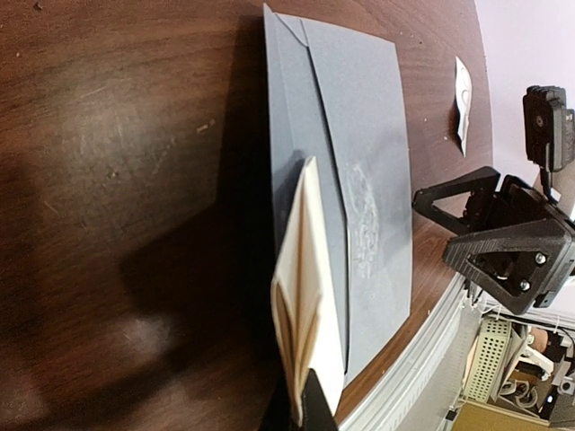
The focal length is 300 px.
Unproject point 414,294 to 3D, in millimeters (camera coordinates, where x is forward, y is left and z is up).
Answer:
(254, -107, -63)

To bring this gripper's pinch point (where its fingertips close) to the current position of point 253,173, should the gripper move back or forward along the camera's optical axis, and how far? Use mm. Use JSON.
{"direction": "forward", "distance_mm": 20}

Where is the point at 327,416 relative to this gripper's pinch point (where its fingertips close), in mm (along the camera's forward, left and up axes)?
(-29, -7, 6)

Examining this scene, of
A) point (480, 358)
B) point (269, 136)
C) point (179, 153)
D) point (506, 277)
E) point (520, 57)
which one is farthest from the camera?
point (480, 358)

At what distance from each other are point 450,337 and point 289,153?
0.415 metres

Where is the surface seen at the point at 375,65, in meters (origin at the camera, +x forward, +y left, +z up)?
(0.160, -0.047, 0.095)

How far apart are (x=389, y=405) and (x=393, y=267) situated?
165 millimetres

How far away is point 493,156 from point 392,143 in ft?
1.754

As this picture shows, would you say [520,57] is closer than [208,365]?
No

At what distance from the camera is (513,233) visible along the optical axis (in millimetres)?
148

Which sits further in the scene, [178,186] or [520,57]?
[520,57]

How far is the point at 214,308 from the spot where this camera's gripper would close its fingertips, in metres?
0.041

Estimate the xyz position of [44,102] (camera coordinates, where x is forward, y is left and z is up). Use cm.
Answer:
(5.7, 6.7, 3.3)

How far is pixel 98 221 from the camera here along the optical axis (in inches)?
2.92

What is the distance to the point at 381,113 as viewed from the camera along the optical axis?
16.8 centimetres

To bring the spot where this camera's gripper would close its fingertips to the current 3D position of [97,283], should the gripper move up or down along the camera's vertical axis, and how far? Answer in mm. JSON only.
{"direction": "up", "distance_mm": 36}

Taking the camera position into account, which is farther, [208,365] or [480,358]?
[480,358]

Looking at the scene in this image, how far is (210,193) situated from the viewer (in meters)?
0.101

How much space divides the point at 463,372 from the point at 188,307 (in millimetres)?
782

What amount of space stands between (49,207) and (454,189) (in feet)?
0.783

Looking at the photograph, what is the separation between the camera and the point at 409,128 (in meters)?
0.206

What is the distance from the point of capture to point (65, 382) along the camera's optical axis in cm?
6.7

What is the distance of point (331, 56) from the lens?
0.432 feet

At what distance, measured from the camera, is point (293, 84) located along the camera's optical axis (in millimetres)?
118

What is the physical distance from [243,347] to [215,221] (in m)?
0.055

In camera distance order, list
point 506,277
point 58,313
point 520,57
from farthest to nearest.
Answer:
point 520,57, point 506,277, point 58,313

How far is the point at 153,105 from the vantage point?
0.081m
